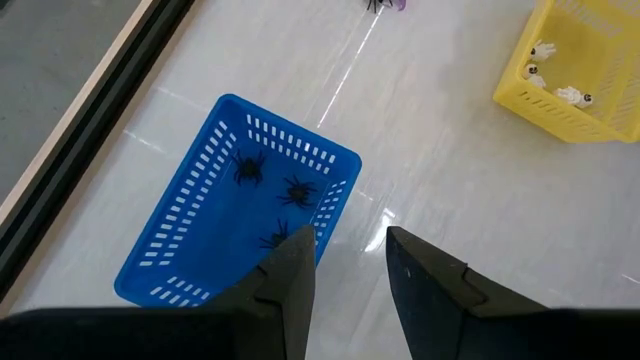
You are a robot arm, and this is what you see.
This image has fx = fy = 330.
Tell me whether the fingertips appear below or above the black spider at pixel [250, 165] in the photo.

Below.

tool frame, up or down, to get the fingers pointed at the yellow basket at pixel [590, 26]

Up.

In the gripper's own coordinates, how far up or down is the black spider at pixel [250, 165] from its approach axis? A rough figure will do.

Down by 25 mm.

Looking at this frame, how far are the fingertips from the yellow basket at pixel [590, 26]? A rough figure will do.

Approximately 385 mm.

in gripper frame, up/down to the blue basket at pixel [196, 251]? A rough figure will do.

Down by 86 mm.

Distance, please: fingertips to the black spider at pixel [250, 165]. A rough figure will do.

Approximately 185 mm.

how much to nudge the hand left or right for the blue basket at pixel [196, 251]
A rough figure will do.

Left by 113 mm.

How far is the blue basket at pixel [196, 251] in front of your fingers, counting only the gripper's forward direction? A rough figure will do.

Approximately 130 mm.

